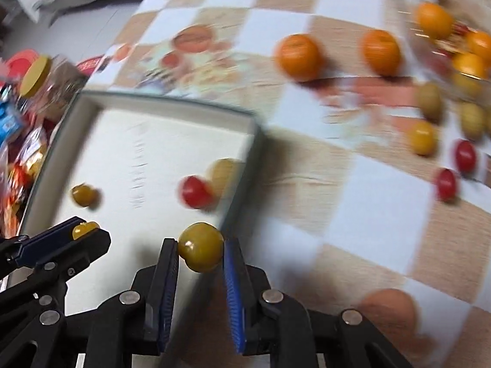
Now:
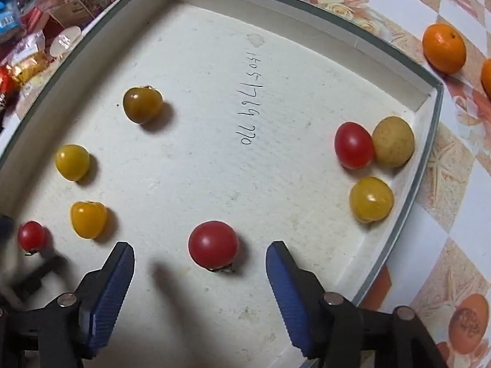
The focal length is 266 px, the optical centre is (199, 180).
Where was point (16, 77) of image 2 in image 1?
[28, 171]
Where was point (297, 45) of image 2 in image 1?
[169, 121]
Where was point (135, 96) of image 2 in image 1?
[76, 192]
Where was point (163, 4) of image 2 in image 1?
[91, 114]
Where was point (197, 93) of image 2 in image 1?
[112, 179]
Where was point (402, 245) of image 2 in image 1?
[263, 259]
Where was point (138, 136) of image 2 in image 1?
[86, 215]
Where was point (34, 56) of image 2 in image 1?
[39, 150]
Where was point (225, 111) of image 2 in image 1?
[126, 189]
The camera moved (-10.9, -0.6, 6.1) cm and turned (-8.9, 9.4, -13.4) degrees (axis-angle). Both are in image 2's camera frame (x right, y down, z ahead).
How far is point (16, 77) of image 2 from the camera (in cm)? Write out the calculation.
Same point in image 1: (28, 171)
Lens distortion: too large to triangulate
Depth ≈ 37.7 cm
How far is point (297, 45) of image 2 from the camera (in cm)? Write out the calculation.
Same point in image 1: (169, 121)
Lens distortion: too large to triangulate
Depth ≈ 14.9 cm
